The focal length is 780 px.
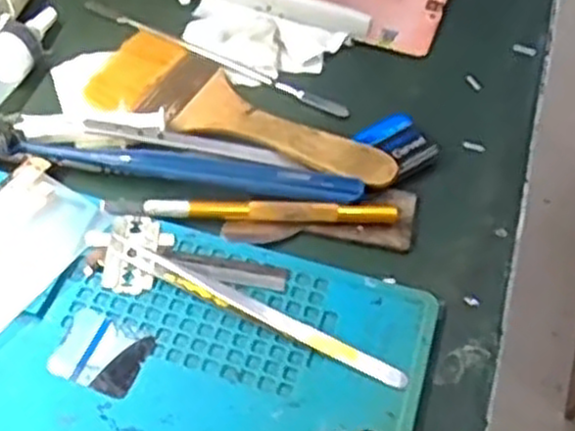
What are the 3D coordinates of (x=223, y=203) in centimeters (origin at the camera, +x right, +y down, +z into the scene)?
(-3.0, -0.6, 36.7)

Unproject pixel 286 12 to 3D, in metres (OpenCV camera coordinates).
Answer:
(-0.002, -0.115, 0.463)

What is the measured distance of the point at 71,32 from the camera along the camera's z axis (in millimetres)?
449

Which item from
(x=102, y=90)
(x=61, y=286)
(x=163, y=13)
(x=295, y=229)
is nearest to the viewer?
(x=61, y=286)

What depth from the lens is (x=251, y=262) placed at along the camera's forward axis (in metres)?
0.352

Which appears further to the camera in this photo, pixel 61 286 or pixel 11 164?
pixel 11 164

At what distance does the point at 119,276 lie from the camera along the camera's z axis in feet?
1.114

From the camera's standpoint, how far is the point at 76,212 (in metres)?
0.358

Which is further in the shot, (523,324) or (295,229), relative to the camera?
(523,324)

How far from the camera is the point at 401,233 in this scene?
14.60 inches

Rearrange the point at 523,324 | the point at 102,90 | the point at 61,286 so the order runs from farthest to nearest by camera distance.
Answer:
the point at 523,324 → the point at 102,90 → the point at 61,286

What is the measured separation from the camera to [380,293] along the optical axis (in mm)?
347

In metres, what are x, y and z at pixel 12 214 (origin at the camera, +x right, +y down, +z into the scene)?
(-0.126, -0.001, 0.351)

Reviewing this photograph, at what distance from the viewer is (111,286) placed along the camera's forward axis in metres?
0.336

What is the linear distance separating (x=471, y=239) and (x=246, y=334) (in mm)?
118

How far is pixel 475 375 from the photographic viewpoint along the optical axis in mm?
326

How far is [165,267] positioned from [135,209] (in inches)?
1.45

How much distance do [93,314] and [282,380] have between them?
0.279 ft

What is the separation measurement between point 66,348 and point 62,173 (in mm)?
94

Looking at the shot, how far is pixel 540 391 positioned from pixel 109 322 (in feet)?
3.363

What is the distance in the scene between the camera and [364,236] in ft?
1.211

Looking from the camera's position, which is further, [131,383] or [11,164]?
[11,164]

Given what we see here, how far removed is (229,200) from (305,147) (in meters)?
0.051
